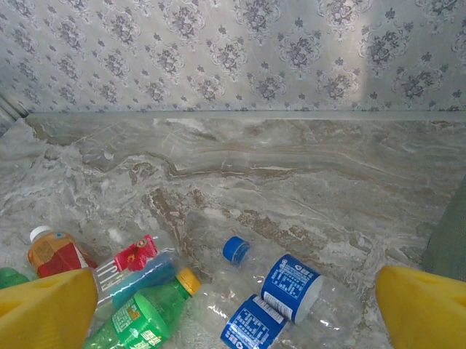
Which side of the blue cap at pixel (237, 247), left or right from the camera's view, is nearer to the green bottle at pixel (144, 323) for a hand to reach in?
left
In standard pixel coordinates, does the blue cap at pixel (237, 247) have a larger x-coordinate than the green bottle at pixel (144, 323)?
yes
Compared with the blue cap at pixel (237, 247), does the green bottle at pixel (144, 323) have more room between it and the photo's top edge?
yes
